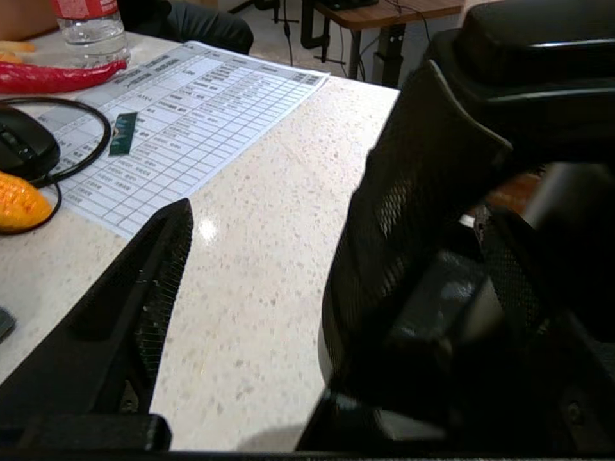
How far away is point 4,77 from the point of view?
41.0 cm

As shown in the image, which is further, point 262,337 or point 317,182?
point 317,182

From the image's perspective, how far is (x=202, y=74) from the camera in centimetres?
47.3

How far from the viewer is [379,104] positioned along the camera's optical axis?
0.443 metres

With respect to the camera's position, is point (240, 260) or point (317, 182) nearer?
point (240, 260)

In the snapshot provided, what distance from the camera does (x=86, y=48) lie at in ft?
1.425

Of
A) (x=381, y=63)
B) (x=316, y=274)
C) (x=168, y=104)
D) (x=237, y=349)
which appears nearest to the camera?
(x=237, y=349)

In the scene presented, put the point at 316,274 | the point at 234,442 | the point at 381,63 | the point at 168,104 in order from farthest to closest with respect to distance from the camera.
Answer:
the point at 381,63 → the point at 168,104 → the point at 316,274 → the point at 234,442

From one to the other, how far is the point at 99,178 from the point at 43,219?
0.191 feet

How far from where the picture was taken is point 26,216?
277 millimetres

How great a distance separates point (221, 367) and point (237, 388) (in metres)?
0.015

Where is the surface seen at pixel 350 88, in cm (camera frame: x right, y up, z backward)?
(4.8, 16.0, -47.0)

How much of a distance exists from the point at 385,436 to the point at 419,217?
0.138 m

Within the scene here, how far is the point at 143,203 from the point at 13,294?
0.339ft

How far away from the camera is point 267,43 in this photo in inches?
95.33

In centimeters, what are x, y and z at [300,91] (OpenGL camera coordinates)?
(-0.8, 15.3, -46.0)

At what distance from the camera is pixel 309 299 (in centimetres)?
25.7

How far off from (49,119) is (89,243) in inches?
7.40

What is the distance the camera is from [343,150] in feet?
1.233

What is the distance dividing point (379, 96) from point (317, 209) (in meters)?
0.202

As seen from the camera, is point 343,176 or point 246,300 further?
point 343,176

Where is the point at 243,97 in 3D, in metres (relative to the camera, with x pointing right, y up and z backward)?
(-0.068, 0.141, -0.442)

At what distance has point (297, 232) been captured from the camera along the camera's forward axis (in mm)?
300
